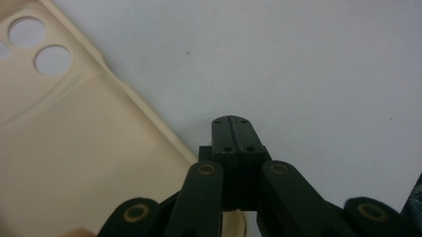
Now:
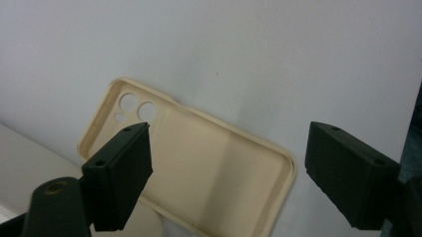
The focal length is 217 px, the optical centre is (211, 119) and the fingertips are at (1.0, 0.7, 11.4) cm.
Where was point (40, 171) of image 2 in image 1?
out of view
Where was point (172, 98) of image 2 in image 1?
[103, 57]
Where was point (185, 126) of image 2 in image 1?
[104, 109]
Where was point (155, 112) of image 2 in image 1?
[66, 66]
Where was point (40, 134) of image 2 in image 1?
out of view
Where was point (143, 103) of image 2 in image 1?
[53, 44]
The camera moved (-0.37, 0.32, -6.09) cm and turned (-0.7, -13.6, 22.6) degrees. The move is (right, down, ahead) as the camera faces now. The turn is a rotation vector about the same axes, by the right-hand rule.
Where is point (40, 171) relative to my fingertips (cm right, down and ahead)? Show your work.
Same point in image 1: out of view, so can't triangulate
Depth ≈ 13.6 cm
Right of the camera = (x - centre x) · depth / focal length = (40 - 211) · 13.6 / 217 = -10.7 cm
Down from the camera = (y - centre y) · depth / focal length = (171 - 119) · 13.6 / 217 = 3.3 cm
Offset = (right, down, depth) - fingertips = (-10.7, 3.3, 13.6) - (1.0, 0.7, 11.4) = (-11.7, 2.6, 2.2) cm
Between the fingers? no
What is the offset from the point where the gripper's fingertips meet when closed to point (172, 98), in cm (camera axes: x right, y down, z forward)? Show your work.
Same point in image 1: (103, 57)
Lens distortion: small
Corrected for the turn = (103, 57) rotated by (0.7, 13.6, -22.6) degrees = (146, 93)
Shift in x = 146 - 172 = -26 px
Pixels from centre = 146 - 211 = -65 px
Depth = (focal length · move right - pixels from centre · move ahead) / shift = (217 · (-0.37) - (-65) · (-6.09)) / (-26) = (-80.29 - 395.85) / (-26) = -476.14 / (-26) = 18.3 cm
Right of the camera = (x - centre x) · depth / focal length = (172 - 211) · 18.3 / 217 = -3.3 cm
Down from the camera = (y - centre y) · depth / focal length = (98 - 119) · 18.3 / 217 = -1.8 cm
Offset = (right, down, depth) - fingertips = (-3.3, -1.8, 18.3) - (1.0, 0.7, 11.4) = (-4.3, -2.5, 6.9) cm
Between the fingers? no
